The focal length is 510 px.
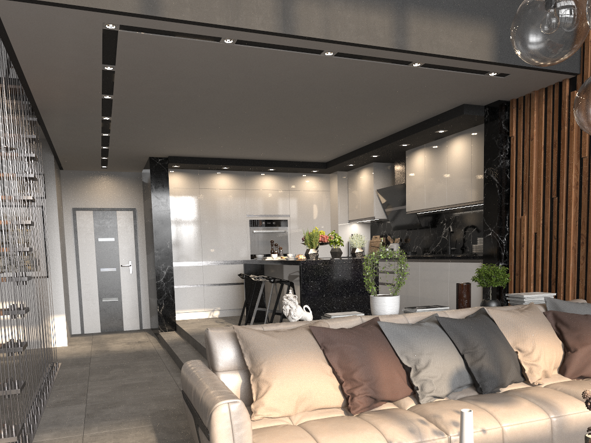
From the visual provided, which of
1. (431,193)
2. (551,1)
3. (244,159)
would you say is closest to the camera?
(551,1)

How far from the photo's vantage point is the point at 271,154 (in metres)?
7.59

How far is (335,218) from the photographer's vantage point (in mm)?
8622

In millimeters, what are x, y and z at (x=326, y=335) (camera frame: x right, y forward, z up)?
(170, 2774, -632)

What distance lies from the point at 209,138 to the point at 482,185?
3.22 m

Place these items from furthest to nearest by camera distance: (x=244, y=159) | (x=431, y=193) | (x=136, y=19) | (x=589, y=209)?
(x=244, y=159) → (x=431, y=193) → (x=589, y=209) → (x=136, y=19)

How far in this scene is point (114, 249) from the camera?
27.9ft

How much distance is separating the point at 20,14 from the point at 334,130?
3661mm

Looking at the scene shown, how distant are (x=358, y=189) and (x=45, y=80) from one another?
197 inches

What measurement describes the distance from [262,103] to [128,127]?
5.52 feet

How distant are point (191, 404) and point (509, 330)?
6.77ft

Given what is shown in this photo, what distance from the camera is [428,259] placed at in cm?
615

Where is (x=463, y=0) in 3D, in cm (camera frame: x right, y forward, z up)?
(124, 407, 161)

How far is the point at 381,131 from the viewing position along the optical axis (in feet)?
20.7

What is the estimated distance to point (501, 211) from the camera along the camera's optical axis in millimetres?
5110

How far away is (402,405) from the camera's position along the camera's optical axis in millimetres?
2734

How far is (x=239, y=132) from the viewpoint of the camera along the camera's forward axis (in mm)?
6172

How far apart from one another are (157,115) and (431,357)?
3.82 meters

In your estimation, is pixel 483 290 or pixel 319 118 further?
pixel 319 118

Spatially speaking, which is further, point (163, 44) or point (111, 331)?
point (111, 331)

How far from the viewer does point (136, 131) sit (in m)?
5.98

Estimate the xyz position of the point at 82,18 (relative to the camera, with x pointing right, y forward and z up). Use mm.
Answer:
(-1266, 3261, 1184)
